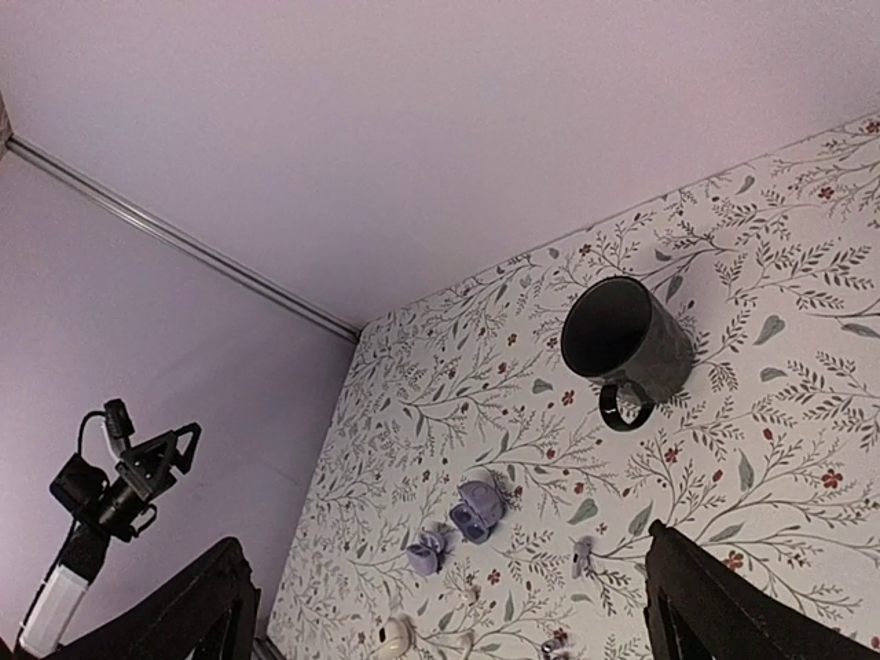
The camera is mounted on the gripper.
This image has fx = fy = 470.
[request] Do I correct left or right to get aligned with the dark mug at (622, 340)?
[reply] right
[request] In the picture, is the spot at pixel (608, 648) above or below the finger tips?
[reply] below
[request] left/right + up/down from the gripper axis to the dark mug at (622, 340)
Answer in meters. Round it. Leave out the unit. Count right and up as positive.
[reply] (0.16, -0.10)
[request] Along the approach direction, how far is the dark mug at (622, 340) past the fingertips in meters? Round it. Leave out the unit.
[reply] 0.30
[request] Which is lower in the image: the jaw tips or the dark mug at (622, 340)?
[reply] the jaw tips
